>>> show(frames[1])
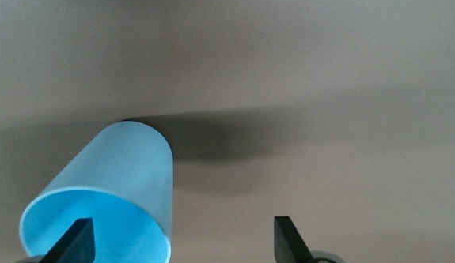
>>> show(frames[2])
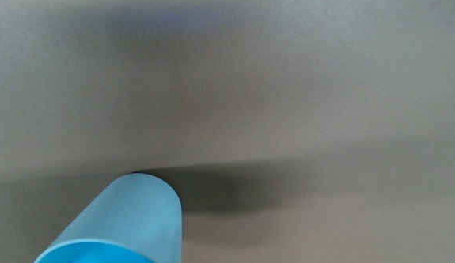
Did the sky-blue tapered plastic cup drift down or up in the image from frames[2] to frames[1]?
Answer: up
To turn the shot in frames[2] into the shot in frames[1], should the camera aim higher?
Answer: no
